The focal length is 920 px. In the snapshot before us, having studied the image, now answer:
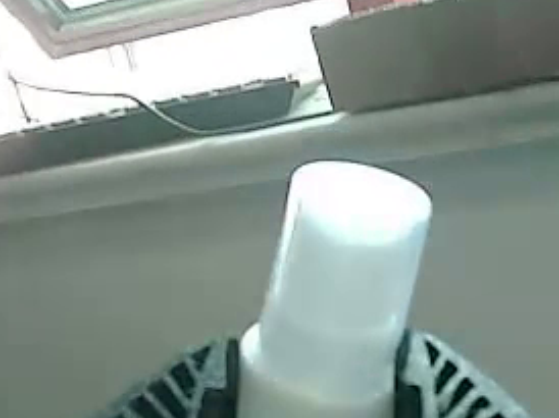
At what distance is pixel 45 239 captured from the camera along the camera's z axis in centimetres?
61.8

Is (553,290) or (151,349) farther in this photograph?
(151,349)

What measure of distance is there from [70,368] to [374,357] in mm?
554

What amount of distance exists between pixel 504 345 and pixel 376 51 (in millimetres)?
190

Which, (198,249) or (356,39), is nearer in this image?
(356,39)

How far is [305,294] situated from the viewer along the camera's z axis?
12.1 cm

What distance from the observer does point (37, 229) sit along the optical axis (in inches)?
24.31

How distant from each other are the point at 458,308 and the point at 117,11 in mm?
561

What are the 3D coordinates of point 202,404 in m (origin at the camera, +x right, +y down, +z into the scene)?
(-0.010, 0.025, 0.118)

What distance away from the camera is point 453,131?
0.456 metres

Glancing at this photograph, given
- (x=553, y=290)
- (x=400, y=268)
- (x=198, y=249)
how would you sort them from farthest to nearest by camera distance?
(x=198, y=249) > (x=553, y=290) > (x=400, y=268)

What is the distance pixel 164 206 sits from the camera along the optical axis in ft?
1.891

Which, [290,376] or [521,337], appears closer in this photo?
[290,376]

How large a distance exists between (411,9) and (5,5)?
0.630 meters

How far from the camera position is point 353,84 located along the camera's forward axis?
0.466 m

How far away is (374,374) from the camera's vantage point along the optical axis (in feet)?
0.404

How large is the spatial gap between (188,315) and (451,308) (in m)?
0.172

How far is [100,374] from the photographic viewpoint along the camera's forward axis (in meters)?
0.639

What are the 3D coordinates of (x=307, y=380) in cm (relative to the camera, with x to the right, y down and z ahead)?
(0.4, 2.3, 12.2)

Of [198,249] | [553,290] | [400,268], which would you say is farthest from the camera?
[198,249]

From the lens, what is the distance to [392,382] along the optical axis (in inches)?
4.97

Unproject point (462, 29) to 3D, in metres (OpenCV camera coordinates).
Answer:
(0.087, -0.086, 0.431)

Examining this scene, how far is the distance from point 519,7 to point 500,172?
10.5cm
